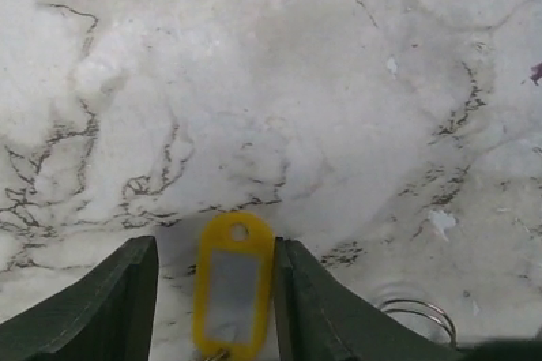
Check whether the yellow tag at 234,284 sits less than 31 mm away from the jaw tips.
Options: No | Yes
Yes
